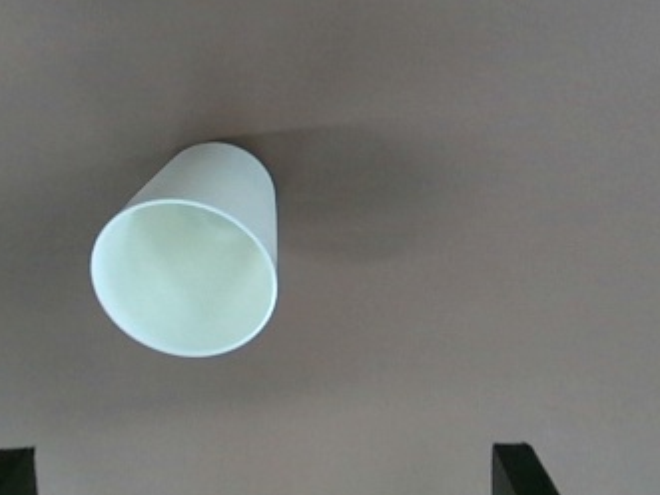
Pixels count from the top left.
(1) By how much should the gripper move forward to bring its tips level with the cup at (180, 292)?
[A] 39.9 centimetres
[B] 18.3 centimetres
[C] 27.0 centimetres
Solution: B
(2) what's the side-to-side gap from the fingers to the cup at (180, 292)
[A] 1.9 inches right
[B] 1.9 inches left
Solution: B
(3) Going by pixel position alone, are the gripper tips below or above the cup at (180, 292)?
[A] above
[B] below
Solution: B
